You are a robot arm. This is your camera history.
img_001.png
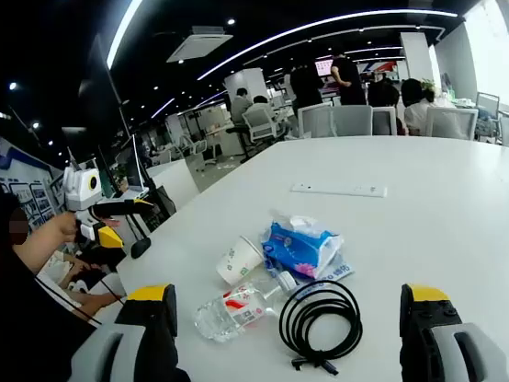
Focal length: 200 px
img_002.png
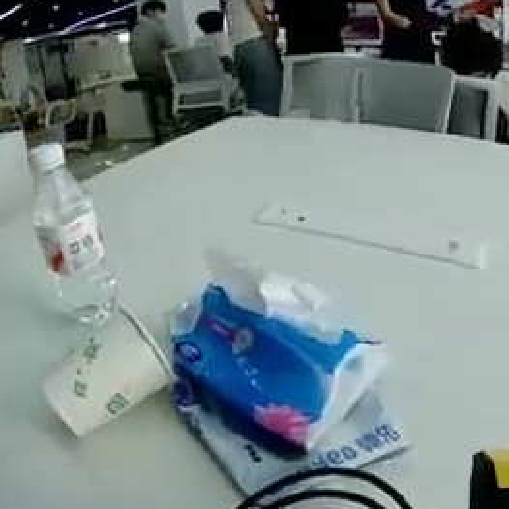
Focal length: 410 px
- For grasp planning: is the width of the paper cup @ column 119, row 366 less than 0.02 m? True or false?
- false
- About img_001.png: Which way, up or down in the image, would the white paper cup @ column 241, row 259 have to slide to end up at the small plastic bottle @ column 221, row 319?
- down
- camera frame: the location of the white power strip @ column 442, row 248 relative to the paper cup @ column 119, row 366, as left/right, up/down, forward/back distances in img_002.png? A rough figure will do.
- 0.33 m to the right / 0.10 m up / 0.17 m forward
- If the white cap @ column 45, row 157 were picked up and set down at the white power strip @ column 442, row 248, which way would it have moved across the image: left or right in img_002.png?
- right
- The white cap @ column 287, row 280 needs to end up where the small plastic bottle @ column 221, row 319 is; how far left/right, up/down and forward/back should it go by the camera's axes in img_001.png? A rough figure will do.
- 0.10 m to the left / 0.05 m down / 0.05 m back
